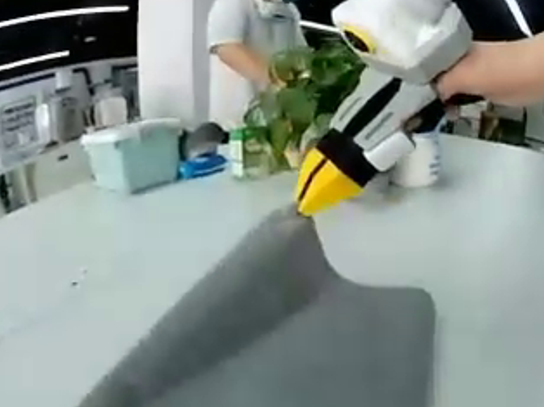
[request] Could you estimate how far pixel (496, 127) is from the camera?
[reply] 5.556 meters
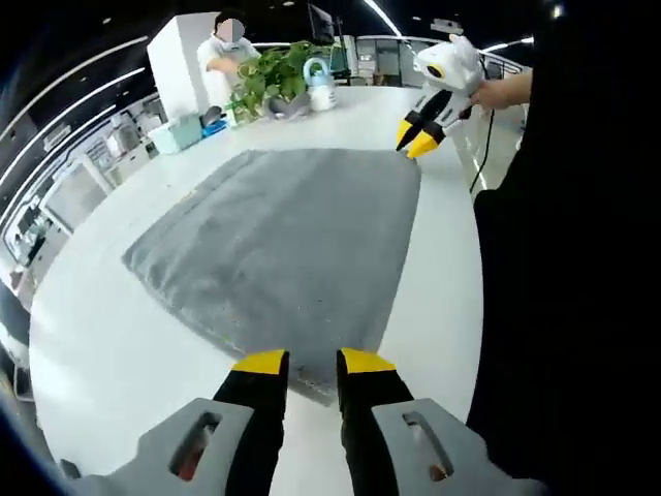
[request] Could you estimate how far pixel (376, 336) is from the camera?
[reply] 0.145 meters
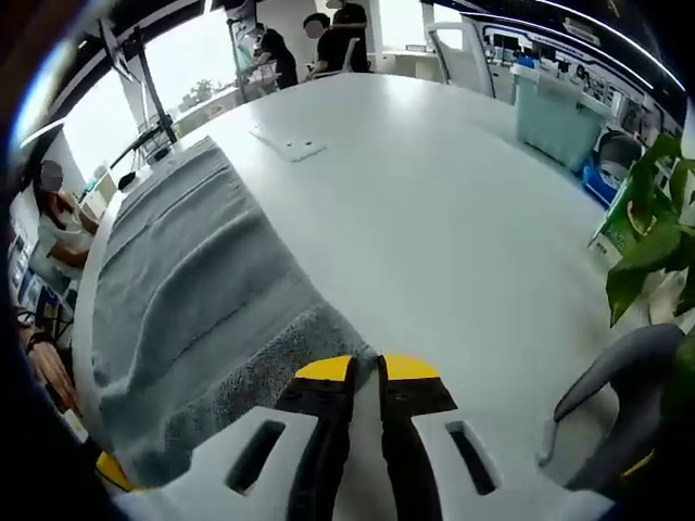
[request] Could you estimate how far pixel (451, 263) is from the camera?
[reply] 0.160 meters
